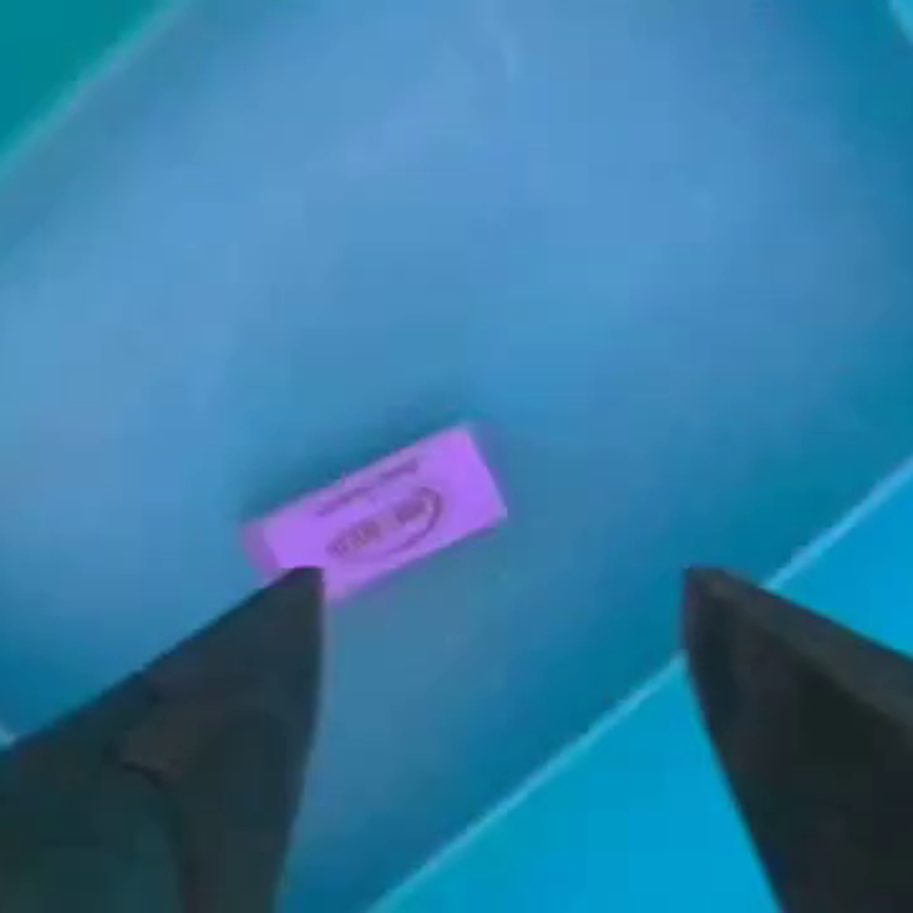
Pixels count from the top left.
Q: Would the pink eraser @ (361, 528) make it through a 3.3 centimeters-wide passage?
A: yep
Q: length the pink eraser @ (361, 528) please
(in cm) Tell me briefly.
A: The longest side of the pink eraser @ (361, 528) is approximately 4.9 centimeters.
